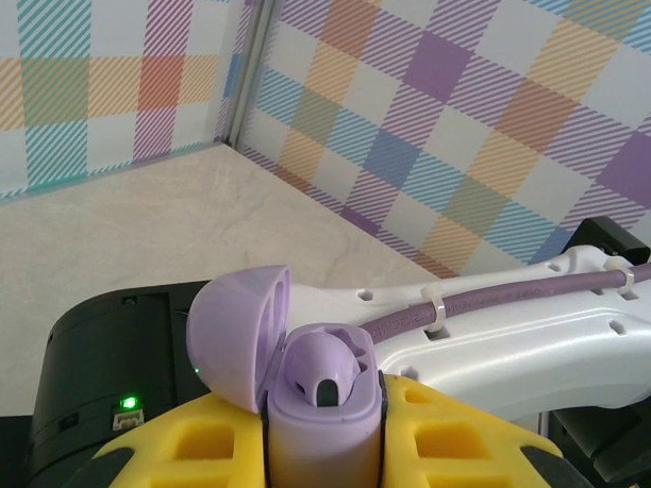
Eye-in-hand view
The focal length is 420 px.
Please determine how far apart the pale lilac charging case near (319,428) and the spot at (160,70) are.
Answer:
Somewhere around 723 millimeters.
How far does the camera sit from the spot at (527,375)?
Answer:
144 millimeters or so.
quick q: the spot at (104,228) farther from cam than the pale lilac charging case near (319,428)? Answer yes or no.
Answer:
Yes.
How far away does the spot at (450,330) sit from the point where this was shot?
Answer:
Close to 139 millimeters.
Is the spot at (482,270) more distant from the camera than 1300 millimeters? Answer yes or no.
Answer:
No.
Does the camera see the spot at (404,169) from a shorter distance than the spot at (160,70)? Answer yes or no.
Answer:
No.
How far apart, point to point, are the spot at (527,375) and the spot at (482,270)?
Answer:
I get 682 millimeters.
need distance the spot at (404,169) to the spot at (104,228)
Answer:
About 516 millimeters, straight-line.
